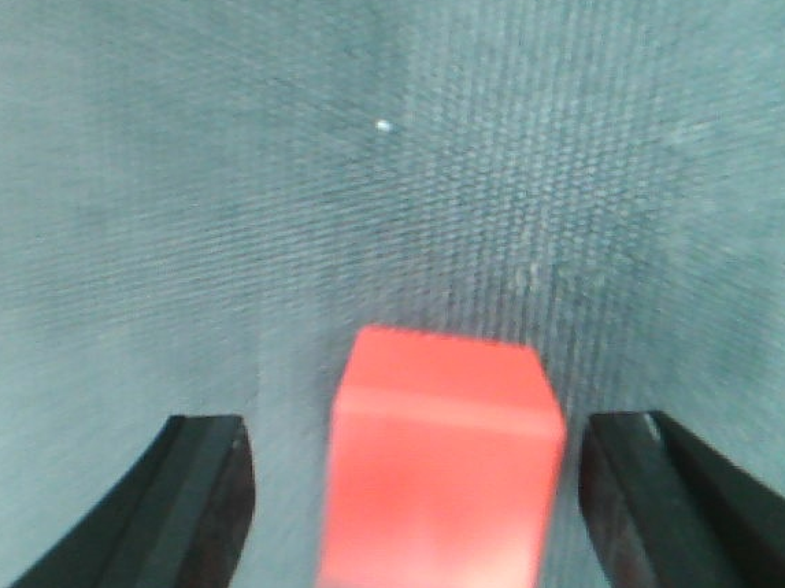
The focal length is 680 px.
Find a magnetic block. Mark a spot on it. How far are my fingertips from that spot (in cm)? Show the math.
Where the fingertips would meet: at (408, 443), depth ≈ 12.0 cm
Magnetic block: at (441, 490), depth ≈ 10.1 cm
Ahead = object depth - fingertip depth = 10.1 - 12.0 = -1.9 cm
Right of the fingertips ≈ 0.5 cm
Down from the fingertips ≈ 0.2 cm
Total distance = √(ahead² + right² + down²) = √((-1.9)² + 0.5² + 0.2²) = 2.0 cm
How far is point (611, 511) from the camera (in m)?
0.104
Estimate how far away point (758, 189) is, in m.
0.123
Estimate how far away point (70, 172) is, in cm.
13.2
